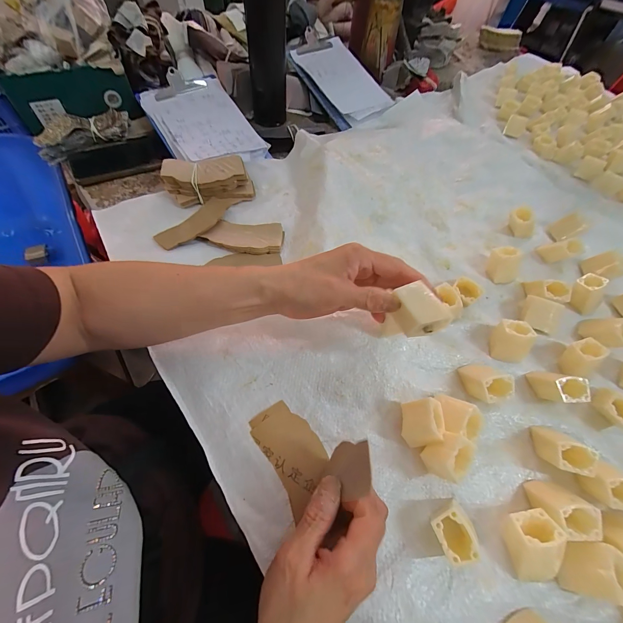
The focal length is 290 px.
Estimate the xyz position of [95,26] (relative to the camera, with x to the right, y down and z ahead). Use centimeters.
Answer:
(-35.1, -46.3, 47.8)

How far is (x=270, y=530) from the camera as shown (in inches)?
10.05

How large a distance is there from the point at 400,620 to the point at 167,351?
308 millimetres

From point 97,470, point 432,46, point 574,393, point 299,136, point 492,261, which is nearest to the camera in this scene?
point 97,470

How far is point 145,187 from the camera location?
0.452m

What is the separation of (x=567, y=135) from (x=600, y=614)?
2.596ft

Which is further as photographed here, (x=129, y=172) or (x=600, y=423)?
(x=129, y=172)

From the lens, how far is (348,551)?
0.617 ft

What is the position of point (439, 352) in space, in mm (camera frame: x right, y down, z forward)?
(145, 47, 334)

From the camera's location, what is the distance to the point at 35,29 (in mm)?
434

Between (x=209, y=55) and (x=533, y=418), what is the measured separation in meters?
0.748

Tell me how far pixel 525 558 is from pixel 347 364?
207mm

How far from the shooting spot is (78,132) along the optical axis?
18.41 inches

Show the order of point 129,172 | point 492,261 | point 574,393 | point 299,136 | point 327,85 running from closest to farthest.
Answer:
point 574,393 < point 492,261 < point 129,172 < point 299,136 < point 327,85

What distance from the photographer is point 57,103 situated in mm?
455

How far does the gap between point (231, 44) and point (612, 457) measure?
2.820ft

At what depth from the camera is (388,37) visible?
0.665m

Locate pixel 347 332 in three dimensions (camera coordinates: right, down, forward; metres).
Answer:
(0.039, 0.023, 0.318)

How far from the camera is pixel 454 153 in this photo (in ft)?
1.827

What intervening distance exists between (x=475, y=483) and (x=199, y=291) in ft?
1.014

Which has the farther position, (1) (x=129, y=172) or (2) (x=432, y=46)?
(2) (x=432, y=46)

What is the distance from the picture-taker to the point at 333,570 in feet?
0.606
